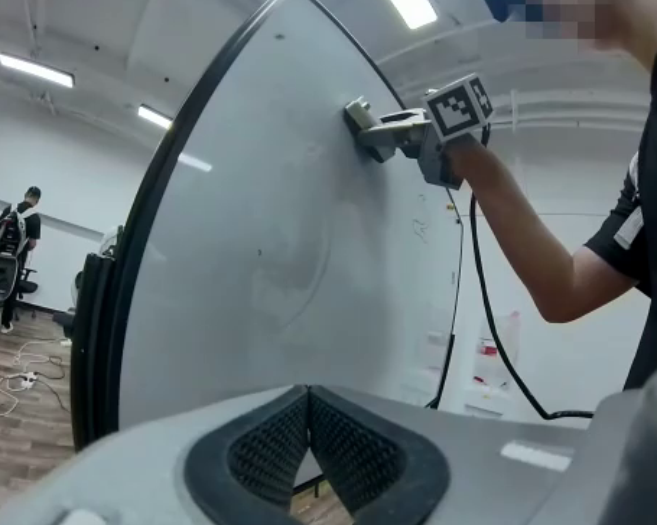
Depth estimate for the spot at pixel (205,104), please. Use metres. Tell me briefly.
0.180 m.
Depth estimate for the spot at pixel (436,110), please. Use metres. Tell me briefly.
0.239 m.
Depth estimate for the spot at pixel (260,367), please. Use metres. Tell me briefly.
0.227 m.
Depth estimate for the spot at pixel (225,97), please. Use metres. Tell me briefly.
0.195 m.
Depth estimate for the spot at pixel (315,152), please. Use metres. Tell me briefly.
0.294 m.
